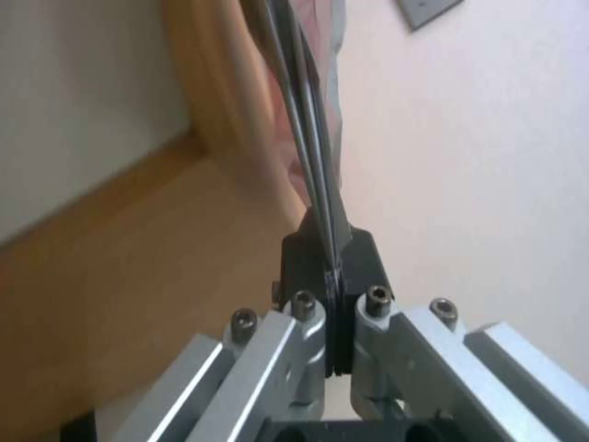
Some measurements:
Operator: What's the camera's distance to pixel (401, 204)?
1. 41 cm
2. 24 cm
Robot: 1
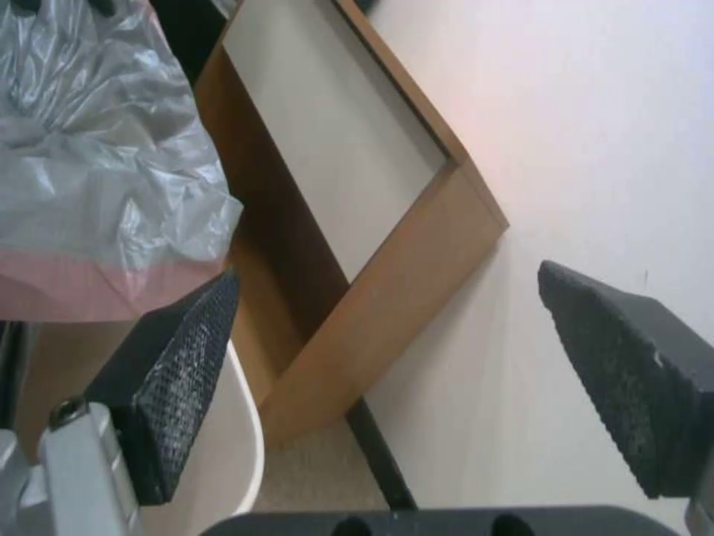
Operator: What's the camera's distance to the nightstand seen at (357, 224)?
1. 42 cm
2. 60 cm
Robot: 1
